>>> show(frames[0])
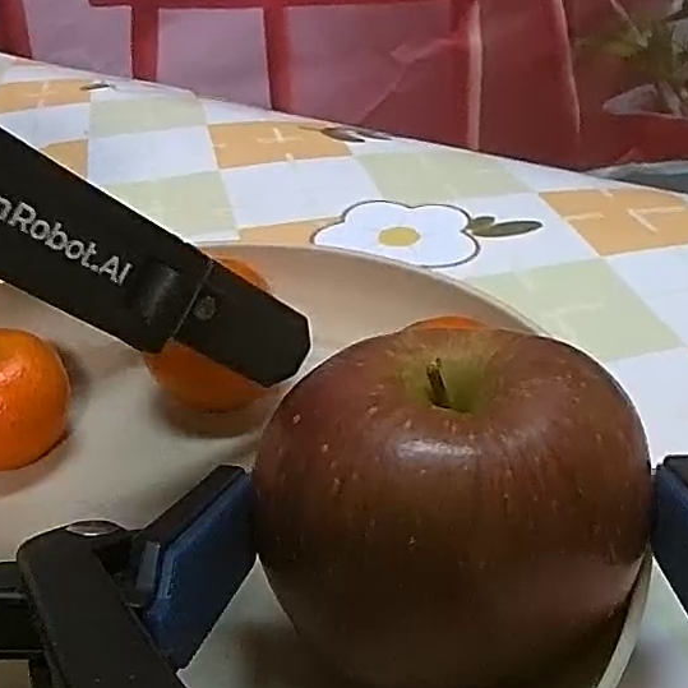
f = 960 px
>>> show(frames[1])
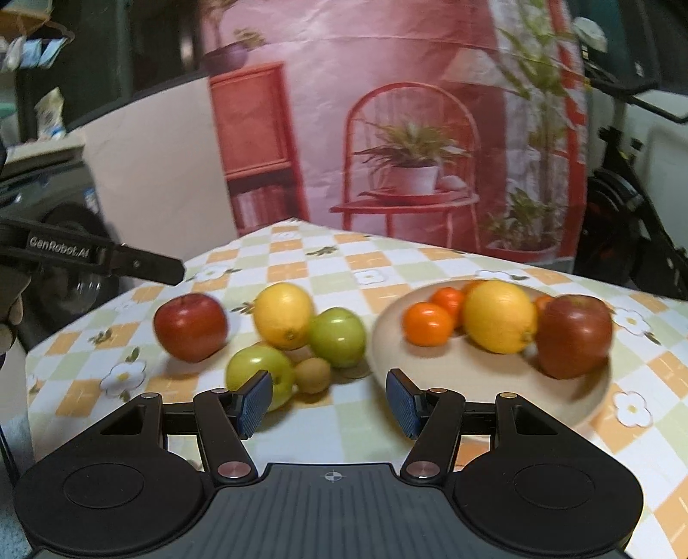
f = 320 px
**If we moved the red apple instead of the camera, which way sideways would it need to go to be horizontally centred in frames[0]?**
left

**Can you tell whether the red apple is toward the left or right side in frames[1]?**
left

